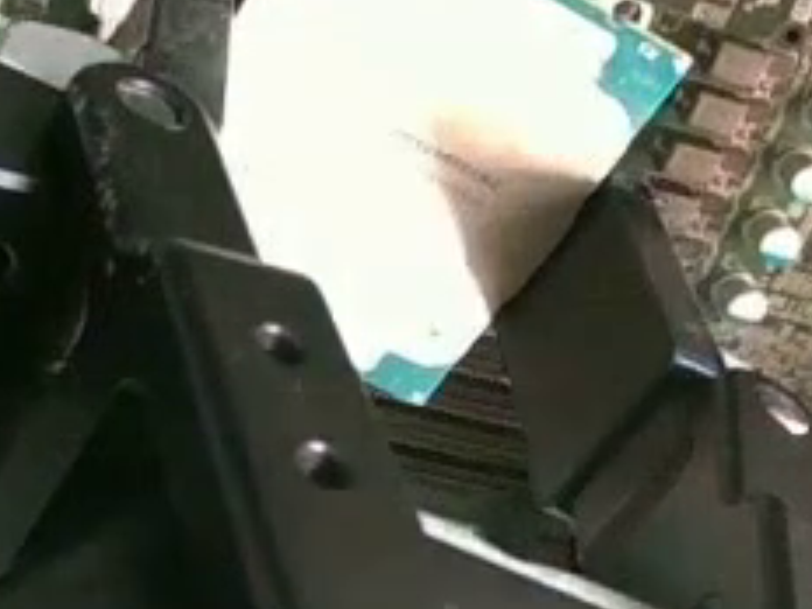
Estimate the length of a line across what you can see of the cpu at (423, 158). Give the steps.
Actual size: about 4.1 cm
Edge pixels: (229, 45), (558, 237)
Apparent size = sqrt((558 - 229)^2 + (237 - 45)^2) = 381 px
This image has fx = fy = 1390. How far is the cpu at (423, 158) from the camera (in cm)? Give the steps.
Distance from the camera = focal length * actual size / apparent size = 1390 * 4.1 / 381 = 15.0 cm
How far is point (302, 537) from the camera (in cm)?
7.2
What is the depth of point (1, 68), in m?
0.12
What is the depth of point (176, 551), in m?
0.08
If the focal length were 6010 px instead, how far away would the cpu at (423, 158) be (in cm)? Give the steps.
Distance from the camera = focal length * actual size / apparent size = 6010 * 4.1 / 381 = 64.7 cm
